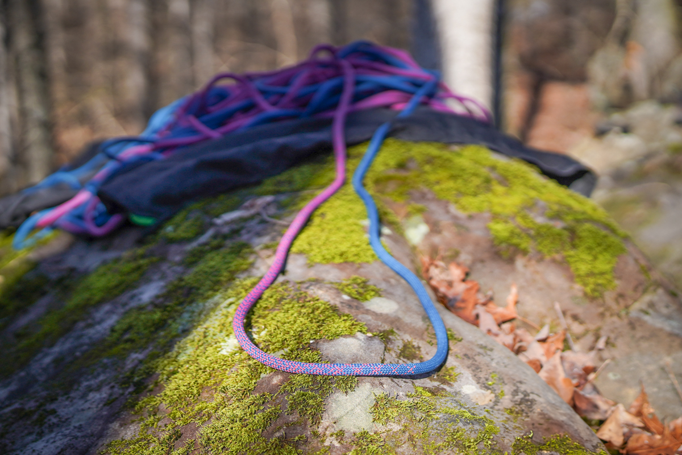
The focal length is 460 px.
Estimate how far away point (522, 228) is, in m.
0.350
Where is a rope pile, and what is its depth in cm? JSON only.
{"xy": [260, 106], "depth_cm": 47.8}
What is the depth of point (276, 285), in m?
0.269
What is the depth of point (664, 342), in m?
0.295
